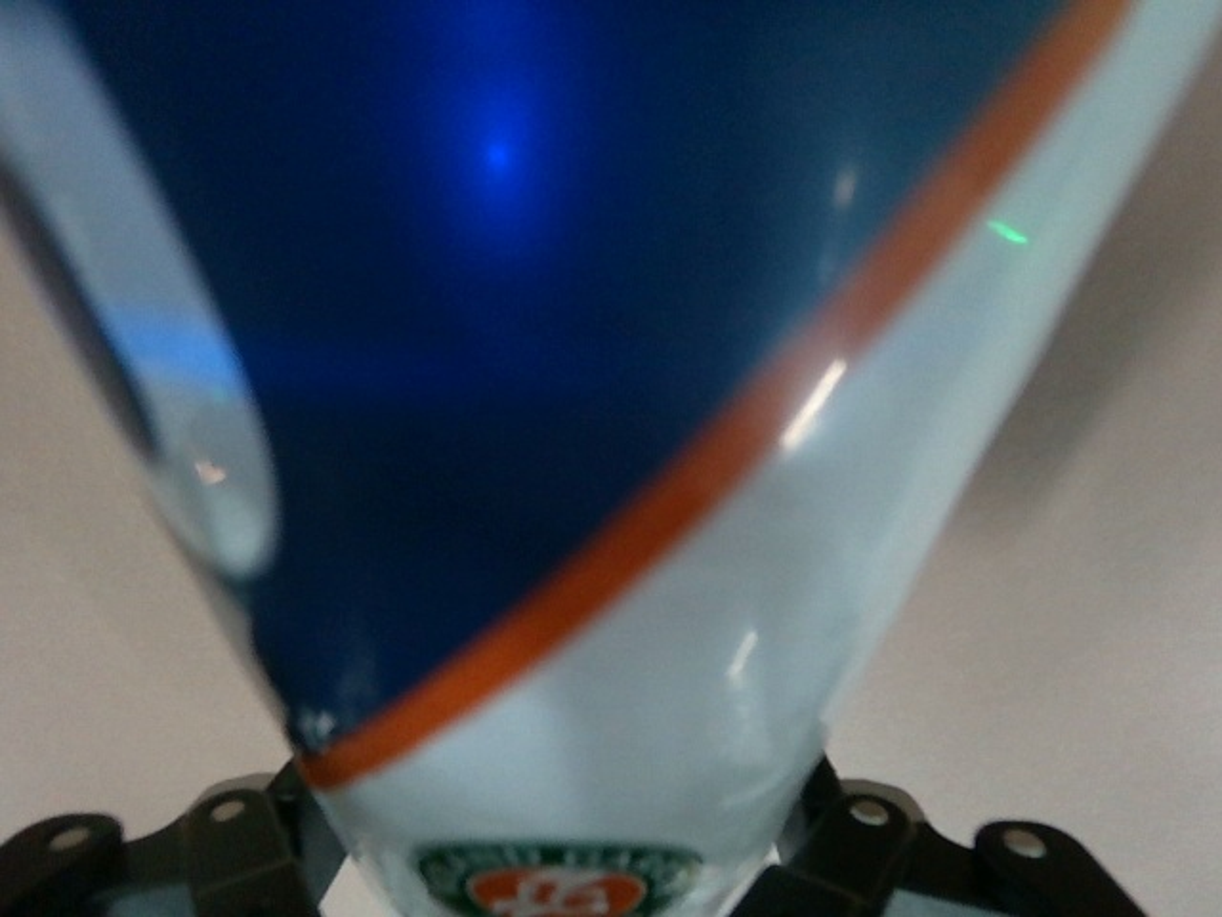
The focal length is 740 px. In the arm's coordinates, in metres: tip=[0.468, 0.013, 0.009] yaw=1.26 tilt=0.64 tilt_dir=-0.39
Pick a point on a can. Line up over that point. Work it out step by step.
Can: at (573, 480)
Where the gripper would land: (577, 677)
Offset right in the picture ≈ 0.004 m
Offset up in the picture ≈ 0.075 m
Picture right, in the arm's axes = (cos(yaw), sin(yaw)) = (cos(1.26), sin(1.26)) = (0.306, 0.952)
Picture up, in the arm's axes = (-sin(yaw), cos(yaw)) = (-0.952, 0.306)
Move = offset right × picture right + offset up × picture up = 0.004 × (0.306, 0.952) + 0.075 × (-0.952, 0.306) = (-0.070, 0.027) m
Target = tip + move = (0.468, 0.013) + (-0.070, 0.027) = (0.398, 0.040) m
Length of the move = √((-0.070)² + 0.027²) = 0.075 m
Lined up already (within 0.02 m)? 0.075 ≥ 0.02, so no
